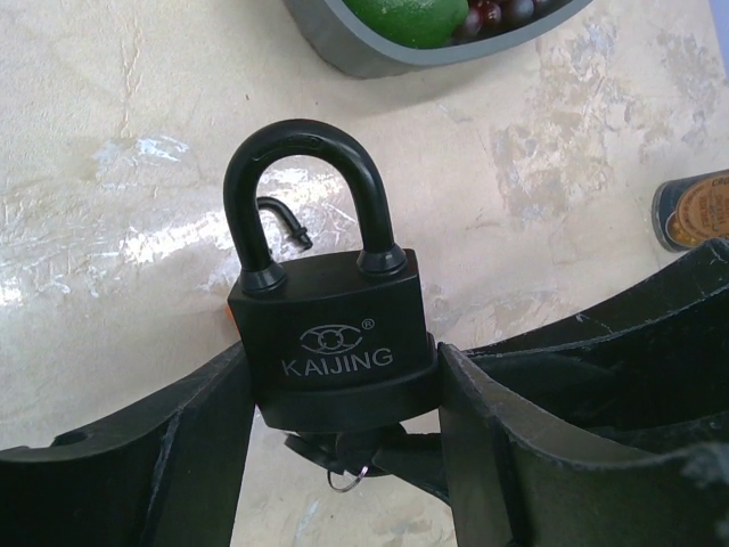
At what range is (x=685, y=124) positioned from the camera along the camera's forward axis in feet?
1.53

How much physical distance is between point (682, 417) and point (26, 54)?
30.8 cm

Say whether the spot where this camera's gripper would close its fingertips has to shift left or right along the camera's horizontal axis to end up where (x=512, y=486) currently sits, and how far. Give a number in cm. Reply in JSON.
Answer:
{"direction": "right", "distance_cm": 3.0}

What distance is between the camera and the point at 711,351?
0.14m

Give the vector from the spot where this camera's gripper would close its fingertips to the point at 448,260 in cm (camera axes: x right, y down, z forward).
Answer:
(6.2, -3.6, 16.8)

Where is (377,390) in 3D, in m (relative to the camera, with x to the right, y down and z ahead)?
(0.002, 0.032, 0.124)

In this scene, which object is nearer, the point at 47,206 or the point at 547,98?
the point at 47,206

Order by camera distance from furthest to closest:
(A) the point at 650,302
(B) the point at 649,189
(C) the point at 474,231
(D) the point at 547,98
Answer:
(B) the point at 649,189
(D) the point at 547,98
(C) the point at 474,231
(A) the point at 650,302

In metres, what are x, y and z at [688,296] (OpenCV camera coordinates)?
(0.095, 0.006, 0.132)

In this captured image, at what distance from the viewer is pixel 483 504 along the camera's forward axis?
0.273 ft

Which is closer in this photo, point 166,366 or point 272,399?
point 272,399

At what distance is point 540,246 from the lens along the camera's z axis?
359 mm

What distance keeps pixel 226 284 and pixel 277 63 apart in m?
0.14

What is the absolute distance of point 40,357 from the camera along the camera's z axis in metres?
0.21

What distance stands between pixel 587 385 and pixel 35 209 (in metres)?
0.25

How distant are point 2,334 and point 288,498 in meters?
0.17

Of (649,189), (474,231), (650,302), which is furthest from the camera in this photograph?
(649,189)

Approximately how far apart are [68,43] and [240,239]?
0.606ft

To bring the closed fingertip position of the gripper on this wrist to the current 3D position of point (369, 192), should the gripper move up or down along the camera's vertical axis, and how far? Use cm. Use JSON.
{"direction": "up", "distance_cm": 4.5}

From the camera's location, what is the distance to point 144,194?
22.8 centimetres

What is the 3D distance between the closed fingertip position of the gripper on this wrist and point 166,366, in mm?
130

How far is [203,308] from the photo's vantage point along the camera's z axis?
0.24m

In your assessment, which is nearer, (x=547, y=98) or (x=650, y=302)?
(x=650, y=302)

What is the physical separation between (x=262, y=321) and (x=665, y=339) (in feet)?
0.40

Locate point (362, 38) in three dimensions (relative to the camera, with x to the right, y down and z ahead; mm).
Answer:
(-4, -119, 219)

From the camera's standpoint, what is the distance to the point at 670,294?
0.14 m

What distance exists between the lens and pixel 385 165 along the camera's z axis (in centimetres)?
29.5
